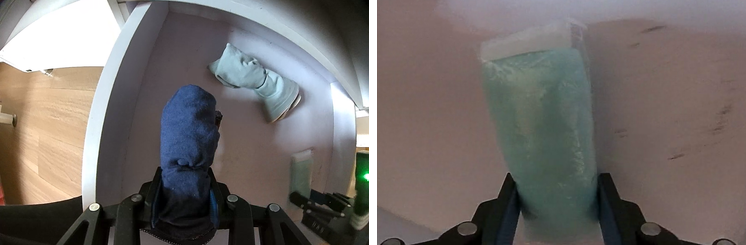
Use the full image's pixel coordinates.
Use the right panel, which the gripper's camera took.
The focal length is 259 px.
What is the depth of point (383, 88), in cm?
12.4
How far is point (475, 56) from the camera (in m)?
0.116
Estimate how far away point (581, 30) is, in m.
0.107
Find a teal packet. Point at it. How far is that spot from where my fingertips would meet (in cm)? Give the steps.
Where the fingertips would meet: pixel (559, 181), depth ~ 12.9 cm
Teal packet: pixel (540, 112), depth ~ 8.6 cm
Forward = object depth - fingertip depth = 8.6 - 12.9 = -4.3 cm
Right of the fingertips ~ -0.7 cm
Down from the fingertips ~ -3.5 cm
Total distance = sqrt(forward**2 + right**2 + down**2) = sqrt((-4.3)**2 + (-0.7)**2 + (-3.5)**2) = 5.6 cm
